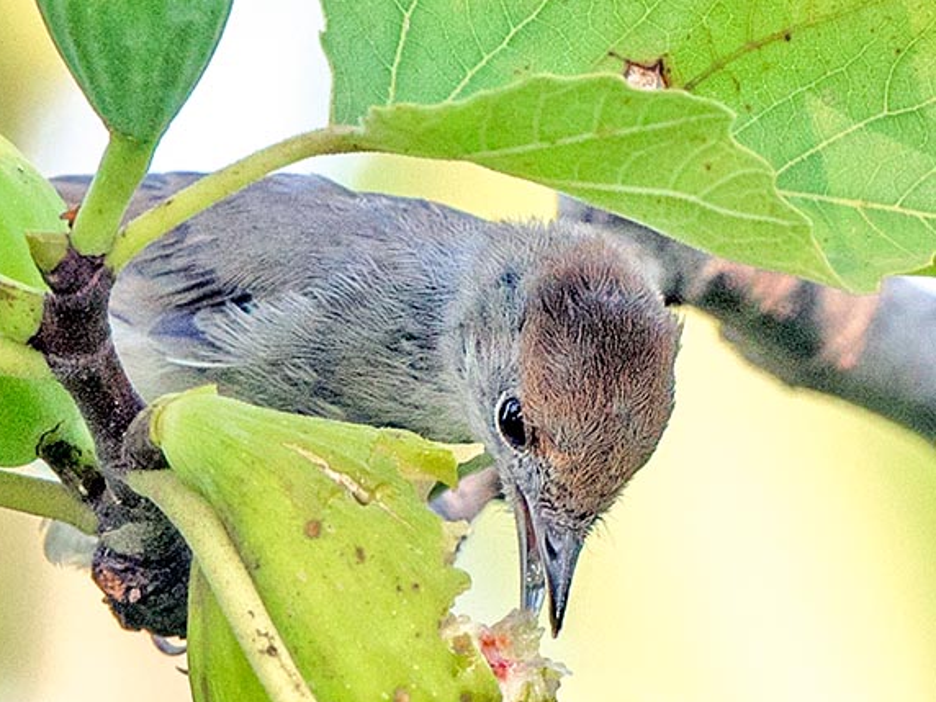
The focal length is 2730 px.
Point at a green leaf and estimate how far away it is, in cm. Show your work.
Position in the image: (619, 159)
Opposite edges: (373, 110), (809, 225)
Size in pixels = sqrt((809 - 373)^2 + (225 - 110)^2) = 451 px
Real size: about 4.1 cm
Depth = focal length * real size / size in pixels = 2730 * 4.1 / 451 = 24.8 cm
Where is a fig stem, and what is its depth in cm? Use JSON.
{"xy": [262, 647], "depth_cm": 24.5}
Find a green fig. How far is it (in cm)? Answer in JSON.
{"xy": [344, 603], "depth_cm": 24.8}
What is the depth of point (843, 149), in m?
0.277
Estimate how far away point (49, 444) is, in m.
0.291
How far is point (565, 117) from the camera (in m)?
0.243
